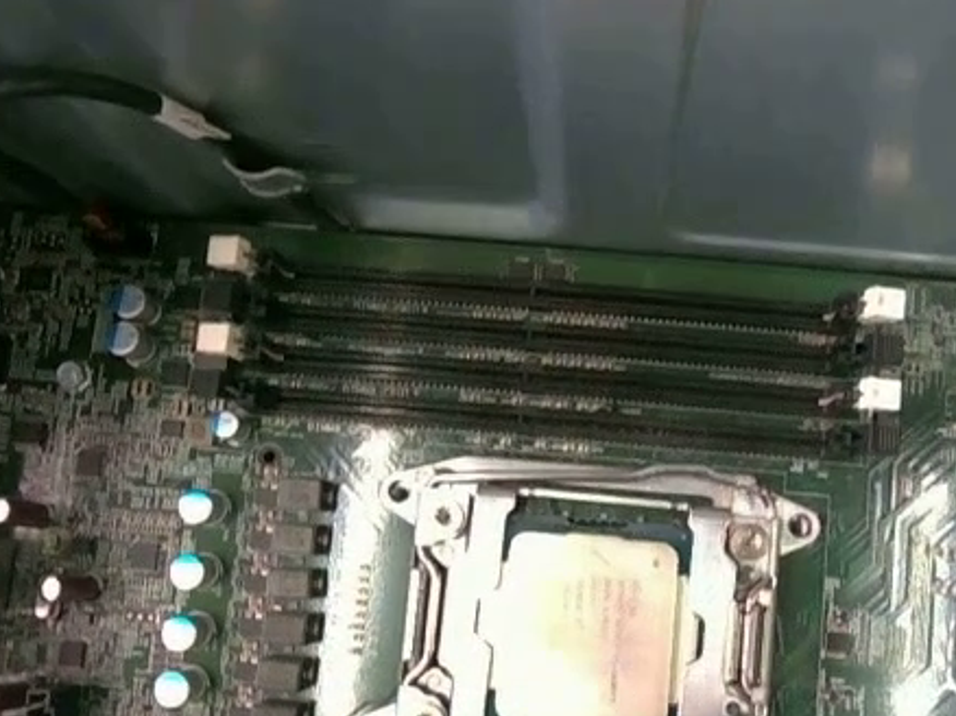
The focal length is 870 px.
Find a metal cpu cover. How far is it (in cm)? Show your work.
Position in the image: (594, 601)
Opposite edges: (407, 619), (771, 641)
Span in pixels = √((771 - 407)² + (641 - 619)²) = 365 px
Physical span ≈ 8.2 cm
Distance from the camera = focal length · physical span / span in pixels = 870 · 8.2 / 365 = 19.5 cm
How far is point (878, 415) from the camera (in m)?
0.19
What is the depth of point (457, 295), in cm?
20.6
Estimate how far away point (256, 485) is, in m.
0.20
